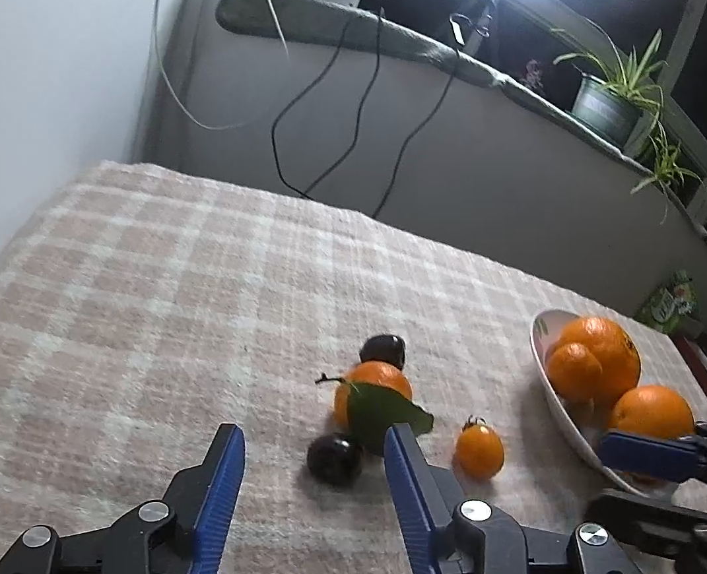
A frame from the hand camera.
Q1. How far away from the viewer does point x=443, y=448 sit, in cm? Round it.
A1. ~20 cm

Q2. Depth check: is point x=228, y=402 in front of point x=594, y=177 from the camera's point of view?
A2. yes

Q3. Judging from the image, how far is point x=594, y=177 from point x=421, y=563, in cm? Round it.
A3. ~80 cm

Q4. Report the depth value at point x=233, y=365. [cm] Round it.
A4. ~19 cm

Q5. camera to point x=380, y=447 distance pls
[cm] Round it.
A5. ~17 cm

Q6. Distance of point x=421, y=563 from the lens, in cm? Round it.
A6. ~7 cm

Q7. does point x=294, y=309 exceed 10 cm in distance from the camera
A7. yes

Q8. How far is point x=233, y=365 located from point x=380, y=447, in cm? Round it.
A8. ~8 cm

